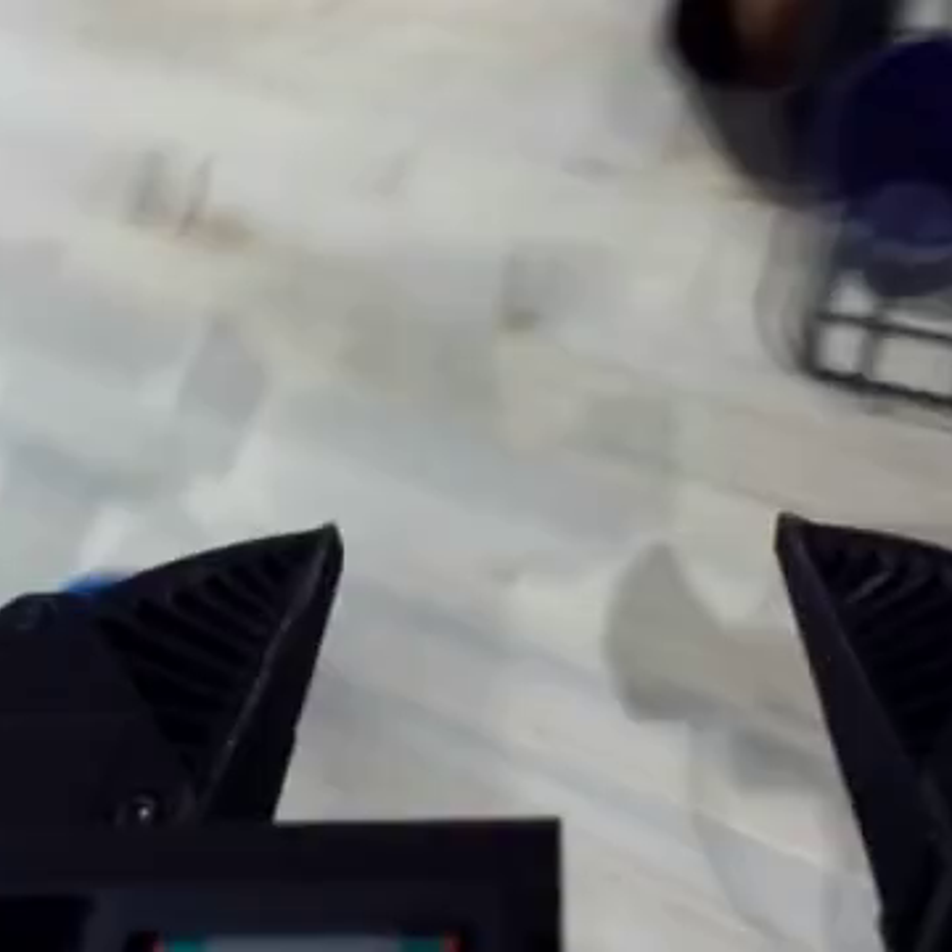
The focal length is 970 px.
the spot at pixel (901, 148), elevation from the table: 48 millimeters
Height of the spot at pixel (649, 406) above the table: 0 millimeters
